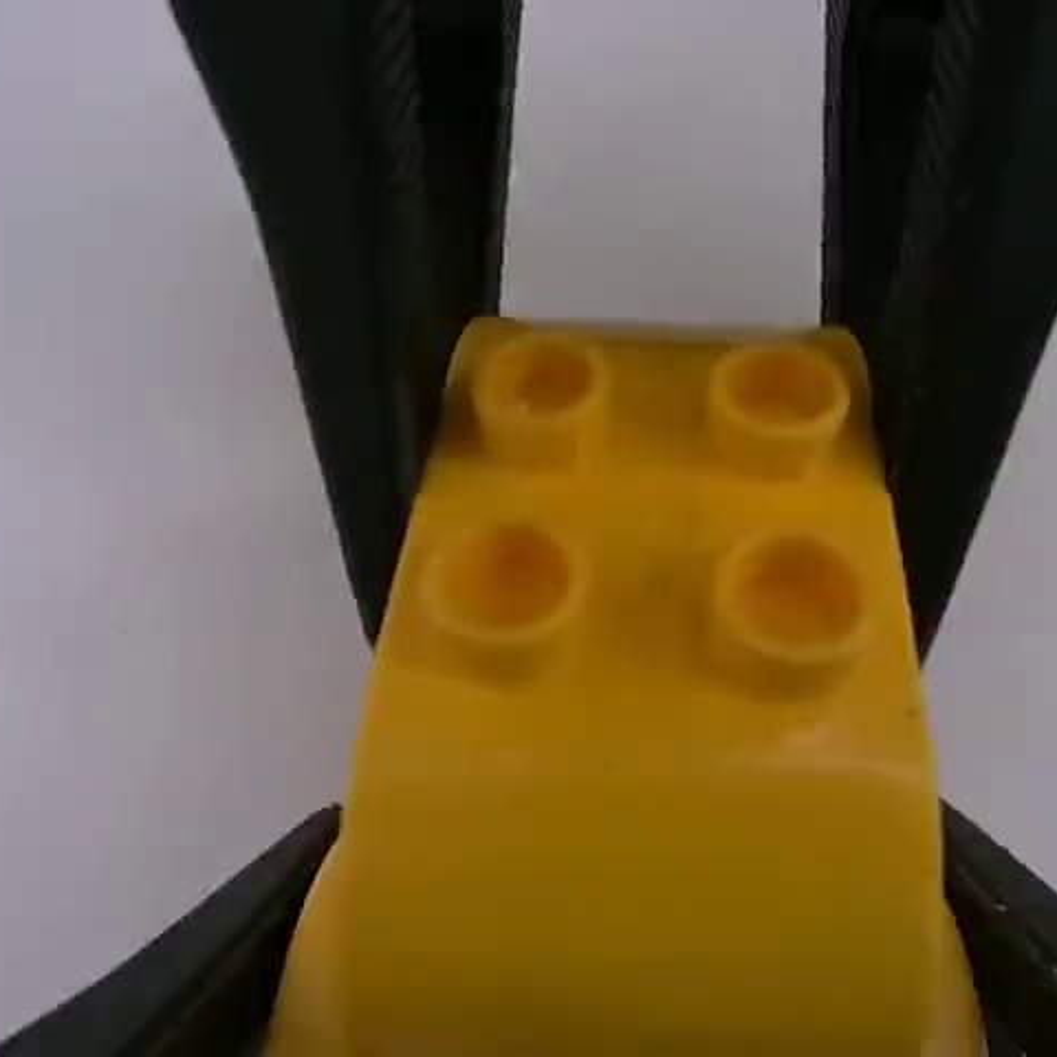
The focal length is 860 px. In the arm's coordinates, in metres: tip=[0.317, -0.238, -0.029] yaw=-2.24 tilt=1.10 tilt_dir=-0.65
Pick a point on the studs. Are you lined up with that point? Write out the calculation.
Studs: pixel (785, 602)
Where the gripper would land if lowered vertically: (626, 848)
Error right in the image ≈ 0.012 m
Error up in the image ≈ 0.001 m
Image right, in the arm's axes = (cos(yaw), sin(yaw)) = (cos(-2.24), sin(-2.24)) = (-0.620, -0.784)
Image up, in the arm's axes = (-sin(yaw), cos(yaw)) = (0.784, -0.620)
Move = error right · image right + error up · image up = 0.012 · (-0.620, -0.784) + 0.001 · (0.784, -0.620) = (-0.007, -0.010) m
New position = tip + move = (0.317, -0.238) + (-0.007, -0.010) = (0.310, -0.248) m
Length of the move = √((-0.007)² + (-0.010)²) = 0.012 m
Lined up (within 0.02 m)? 0.012 < 0.02, so yes
